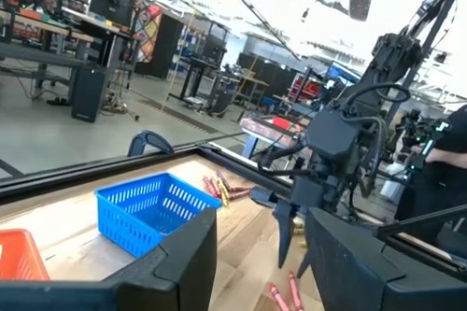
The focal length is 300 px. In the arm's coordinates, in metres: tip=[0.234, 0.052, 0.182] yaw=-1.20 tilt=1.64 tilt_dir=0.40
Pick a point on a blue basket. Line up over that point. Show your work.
Blue basket: at (146, 205)
Going straight down, the gripper lands: below the image
Offset right in the image ≈ -0.098 m
Offset up in the image ≈ 0.328 m
Image right, in the arm's axes = (cos(yaw), sin(yaw)) = (cos(-1.20), sin(-1.20)) = (0.362, -0.932)
Image up, in the arm's axes = (-sin(yaw), cos(yaw)) = (0.932, 0.362)
Move = offset right × image right + offset up × image up = -0.098 × (0.362, -0.932) + 0.328 × (0.932, 0.362) = (0.270, 0.210) m
New position = tip + move = (0.234, 0.052) + (0.270, 0.210) = (0.504, 0.262) m
Distance to move = √(0.270² + 0.210²) = 0.342 m
Lined up already (within 0.02 m)? 0.342 ≥ 0.02, so no
